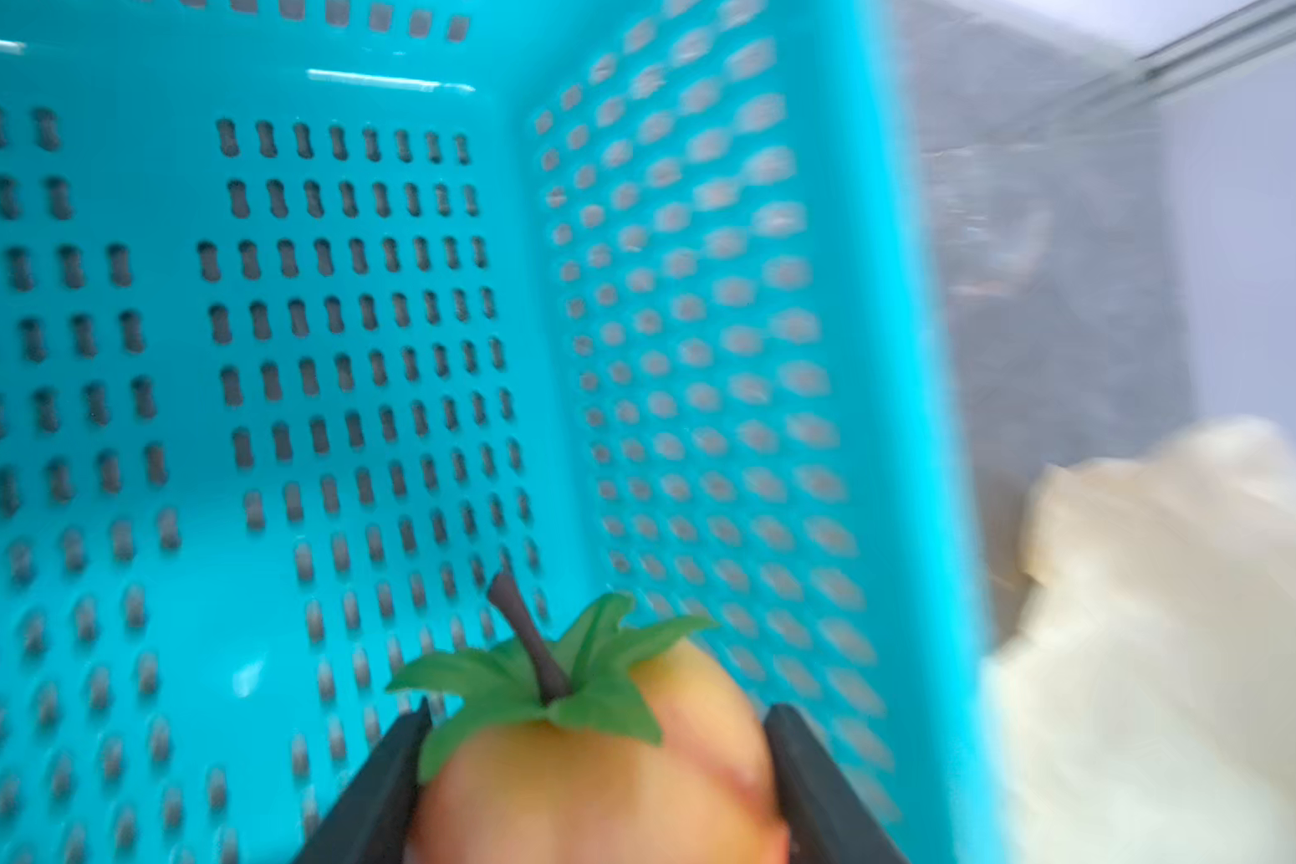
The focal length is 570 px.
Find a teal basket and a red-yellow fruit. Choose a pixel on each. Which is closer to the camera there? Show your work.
Teal basket: pixel (318, 274), depth ≈ 15.6 cm
Red-yellow fruit: pixel (581, 832), depth ≈ 6.7 cm
Comparison: 6.7 < 15.6
Closer to the camera: red-yellow fruit
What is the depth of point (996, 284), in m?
0.327
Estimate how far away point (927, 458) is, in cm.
10.8
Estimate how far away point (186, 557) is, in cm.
13.8
